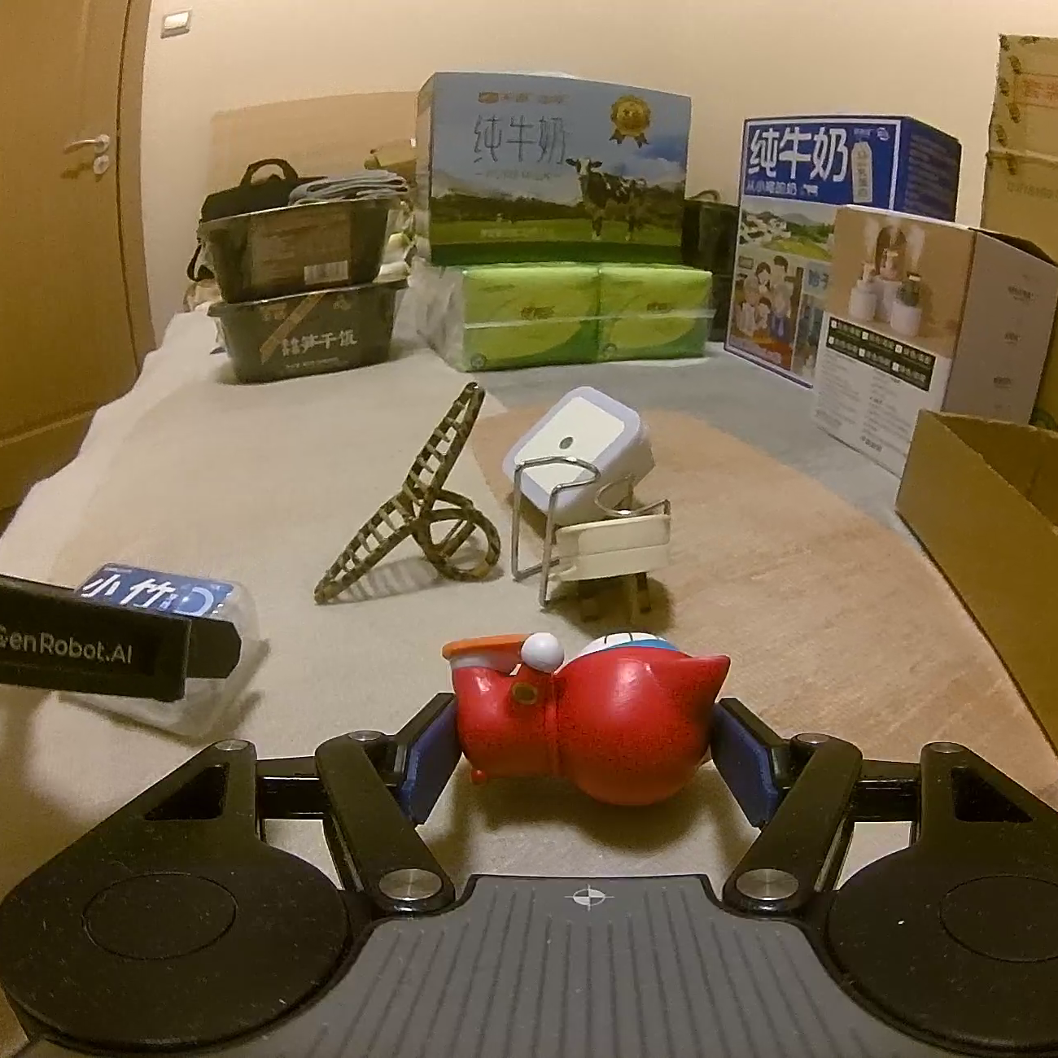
- How much jaw opening does the red figurine require?
- 1.2 inches.
- Which is the far one, the red figurine or the big carton at (803, 167)?
- The big carton.
- Please estimate the real-world length of the red figurine, taking its longest visible dimension.
- 2.1 inches.
